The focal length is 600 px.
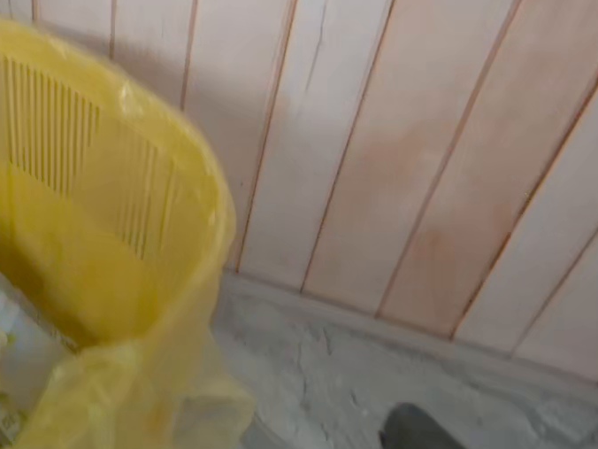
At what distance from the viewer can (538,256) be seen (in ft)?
1.93

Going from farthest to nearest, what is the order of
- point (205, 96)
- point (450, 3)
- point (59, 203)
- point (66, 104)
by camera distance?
point (205, 96), point (450, 3), point (59, 203), point (66, 104)

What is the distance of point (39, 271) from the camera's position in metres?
0.41

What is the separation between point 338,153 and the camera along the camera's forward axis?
541mm

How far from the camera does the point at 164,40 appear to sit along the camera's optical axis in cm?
48.0

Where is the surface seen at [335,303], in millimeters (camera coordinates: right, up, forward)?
(27, -69, 650)

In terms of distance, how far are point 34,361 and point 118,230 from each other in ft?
0.28

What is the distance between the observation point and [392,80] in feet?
1.61

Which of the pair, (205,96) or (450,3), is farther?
(205,96)

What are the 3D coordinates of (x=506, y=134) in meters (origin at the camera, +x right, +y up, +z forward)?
(0.146, 0.068, 0.515)

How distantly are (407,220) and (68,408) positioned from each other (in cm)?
43.5

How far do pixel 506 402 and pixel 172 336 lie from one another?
1.504ft

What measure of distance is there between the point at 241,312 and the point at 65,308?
8.08 inches

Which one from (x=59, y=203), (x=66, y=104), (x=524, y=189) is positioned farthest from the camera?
(x=524, y=189)

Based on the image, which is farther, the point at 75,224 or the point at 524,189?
the point at 524,189

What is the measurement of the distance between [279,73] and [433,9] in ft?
0.39

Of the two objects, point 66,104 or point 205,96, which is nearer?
point 66,104

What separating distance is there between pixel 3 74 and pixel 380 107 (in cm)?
30.2

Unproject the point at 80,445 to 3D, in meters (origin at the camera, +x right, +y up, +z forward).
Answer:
(-0.060, -0.057, 0.167)

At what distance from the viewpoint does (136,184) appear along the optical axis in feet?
1.03

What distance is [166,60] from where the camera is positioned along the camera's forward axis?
49.2 centimetres

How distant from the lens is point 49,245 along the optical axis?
0.39m

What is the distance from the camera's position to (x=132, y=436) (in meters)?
0.19
